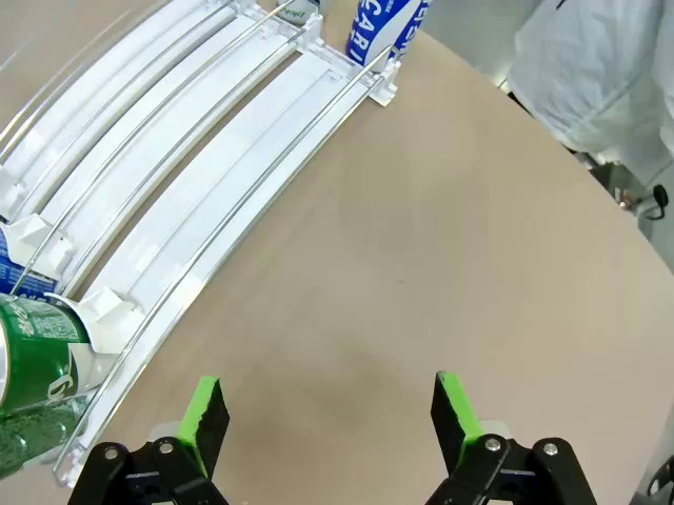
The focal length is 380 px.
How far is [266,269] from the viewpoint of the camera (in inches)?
10.02

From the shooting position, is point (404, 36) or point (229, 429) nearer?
point (229, 429)

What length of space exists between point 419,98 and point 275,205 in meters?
0.16

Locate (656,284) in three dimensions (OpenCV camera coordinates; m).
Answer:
(0.355, 0.024, 0.321)

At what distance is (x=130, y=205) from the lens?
9.47 inches

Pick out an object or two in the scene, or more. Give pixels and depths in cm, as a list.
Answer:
- Pocari can [379, 25]: 24.5 cm
- green can [33, 368]: 11.2 cm
- rack [211, 179]: 25.3 cm

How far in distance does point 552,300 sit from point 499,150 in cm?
13.7

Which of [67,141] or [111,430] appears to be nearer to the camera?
[111,430]

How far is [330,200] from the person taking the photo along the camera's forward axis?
272 mm

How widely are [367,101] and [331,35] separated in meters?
0.08

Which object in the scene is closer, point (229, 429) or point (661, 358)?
point (229, 429)

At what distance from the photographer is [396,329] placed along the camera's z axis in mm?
262

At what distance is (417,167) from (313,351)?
160 mm

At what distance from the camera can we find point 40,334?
0.12m

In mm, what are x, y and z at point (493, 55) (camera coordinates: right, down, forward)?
(735, -984, 1528)

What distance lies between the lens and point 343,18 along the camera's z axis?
1.018 ft

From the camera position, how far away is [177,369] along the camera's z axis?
231 mm

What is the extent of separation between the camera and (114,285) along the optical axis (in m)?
0.23
